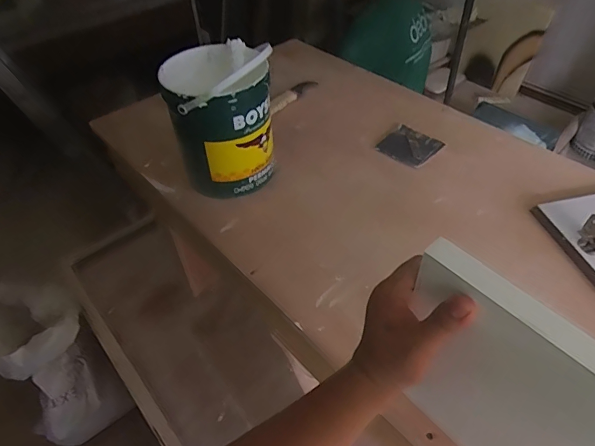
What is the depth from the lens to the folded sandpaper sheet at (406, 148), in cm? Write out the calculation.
Edges: (375, 148), (445, 144)
Physical size across the line of sight ~ 13.8 cm
Apparent size = sqrt((445 - 375)**2 + (148 - 144)**2) = 70 px
Focal length ~ 420 px
Depth = focal length * physical size / apparent size = 420 * 13.8 / 70 = 82.8 cm
